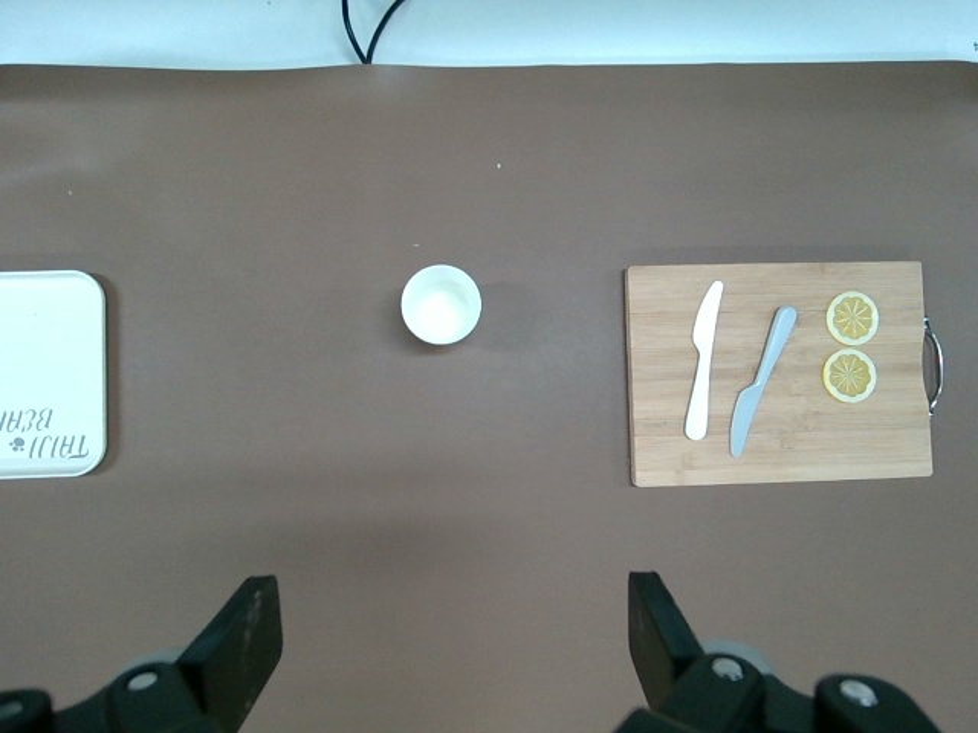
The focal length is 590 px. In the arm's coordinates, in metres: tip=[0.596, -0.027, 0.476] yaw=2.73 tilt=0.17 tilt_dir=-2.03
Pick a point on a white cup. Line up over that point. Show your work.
White cup: pixel (439, 298)
Going straight down, the gripper lands at: (476, 447)
Gap right in the image ≈ -0.034 m
Gap up in the image ≈ 0.153 m
Image right, in the arm's axes = (cos(yaw), sin(yaw)) = (cos(2.73), sin(2.73)) = (-0.916, 0.400)
Image up, in the arm's axes = (-sin(yaw), cos(yaw)) = (-0.400, -0.916)
Move = gap right × image right + gap up × image up = -0.034 × (-0.916, 0.400) + 0.153 × (-0.400, -0.916) = (-0.030, -0.154) m
Target = tip + move = (0.596, -0.027) + (-0.030, -0.154) = (0.566, -0.181) m
Length of the move = √((-0.030)² + (-0.154)²) = 0.157 m
Lined up already (within 0.02 m)? 0.157 ≥ 0.02, so no
